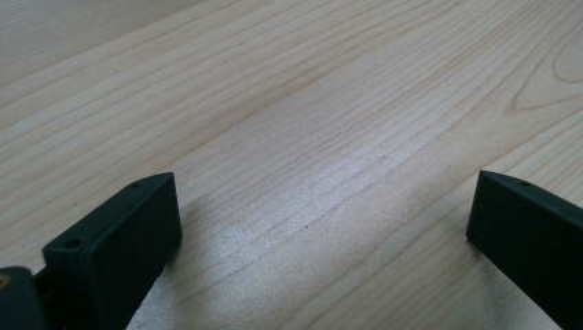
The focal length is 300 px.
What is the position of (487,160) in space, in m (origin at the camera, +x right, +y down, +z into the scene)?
(0.083, -0.002, 0.126)

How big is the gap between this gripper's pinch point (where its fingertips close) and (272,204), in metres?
0.022

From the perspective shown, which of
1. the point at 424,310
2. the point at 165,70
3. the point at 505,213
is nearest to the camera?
the point at 505,213

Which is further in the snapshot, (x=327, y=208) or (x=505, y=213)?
(x=327, y=208)

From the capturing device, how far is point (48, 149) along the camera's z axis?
0.128 m

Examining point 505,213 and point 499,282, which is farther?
point 499,282

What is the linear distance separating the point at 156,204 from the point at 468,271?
10.5 centimetres

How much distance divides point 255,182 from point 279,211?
0.016 metres

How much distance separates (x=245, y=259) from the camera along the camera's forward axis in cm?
10.8

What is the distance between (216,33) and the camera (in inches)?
6.36

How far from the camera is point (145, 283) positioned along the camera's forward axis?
0.073 metres

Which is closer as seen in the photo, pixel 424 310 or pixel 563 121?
pixel 424 310

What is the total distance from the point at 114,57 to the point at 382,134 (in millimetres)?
141

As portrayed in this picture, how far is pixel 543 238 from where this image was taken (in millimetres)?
69

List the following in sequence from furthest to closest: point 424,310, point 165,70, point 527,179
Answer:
point 165,70
point 527,179
point 424,310

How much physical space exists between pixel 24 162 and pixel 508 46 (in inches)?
9.35

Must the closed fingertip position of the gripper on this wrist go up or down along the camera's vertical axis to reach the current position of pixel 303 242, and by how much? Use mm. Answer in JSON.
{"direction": "down", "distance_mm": 27}

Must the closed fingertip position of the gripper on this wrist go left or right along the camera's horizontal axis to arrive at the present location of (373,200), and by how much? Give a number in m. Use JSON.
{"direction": "right", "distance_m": 0.022}

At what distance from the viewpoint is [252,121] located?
5.30 inches

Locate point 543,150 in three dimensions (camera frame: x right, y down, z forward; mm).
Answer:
(109, -6, 127)

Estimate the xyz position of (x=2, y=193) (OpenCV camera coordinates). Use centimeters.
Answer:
(-11.6, 1.1, 11.9)

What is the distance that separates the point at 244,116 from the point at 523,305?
128 mm

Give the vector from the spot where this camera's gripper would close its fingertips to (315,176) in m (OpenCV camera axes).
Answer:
(0.000, 0.003, 0.011)

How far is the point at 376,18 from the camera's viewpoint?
6.54 inches

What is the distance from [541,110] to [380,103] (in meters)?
0.074

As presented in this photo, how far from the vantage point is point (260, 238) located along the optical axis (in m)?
0.111

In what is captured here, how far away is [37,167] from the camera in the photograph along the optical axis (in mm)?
124
